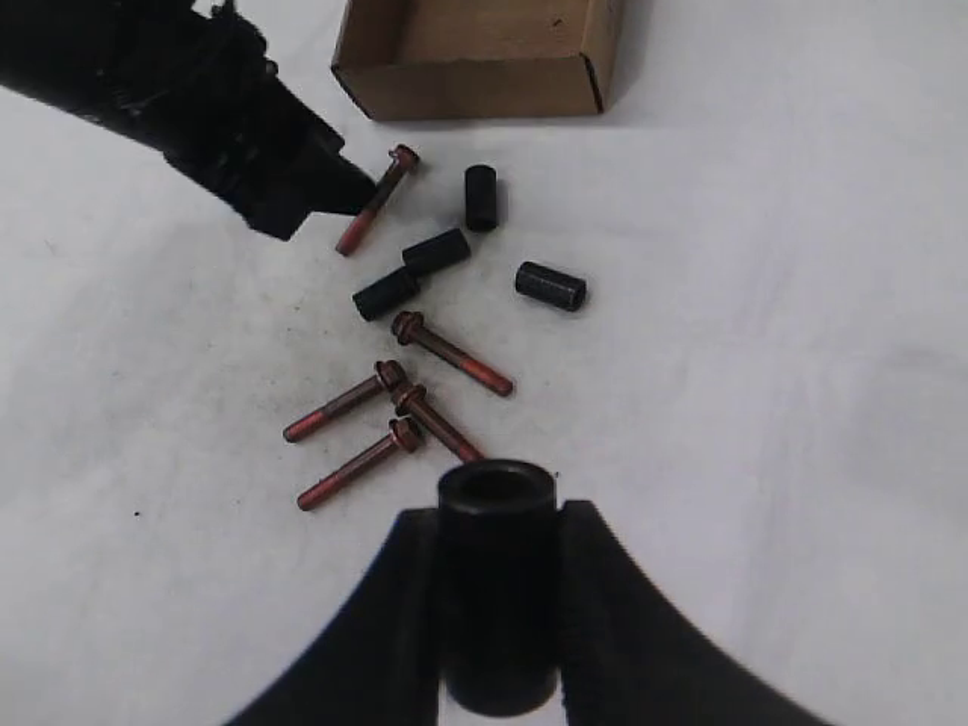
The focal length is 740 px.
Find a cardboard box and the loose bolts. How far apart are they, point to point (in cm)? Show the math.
Cardboard box: at (469, 85), depth: about 40.8 cm
Loose bolts: at (454, 353), depth: about 38.2 cm
Offset in the image plane: about 14.7 cm
Depth offset = 40.8 - 38.2 = 2.6 cm
Distance = sqrt(offset in the image plane^2 + depth offset^2) = sqrt(14.7^2 + 2.6^2) = 14.9 cm
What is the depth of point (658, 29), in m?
0.416
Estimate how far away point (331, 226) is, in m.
0.441
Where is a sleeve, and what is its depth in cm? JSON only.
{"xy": [498, 607], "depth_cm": 10.2}
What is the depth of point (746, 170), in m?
0.371
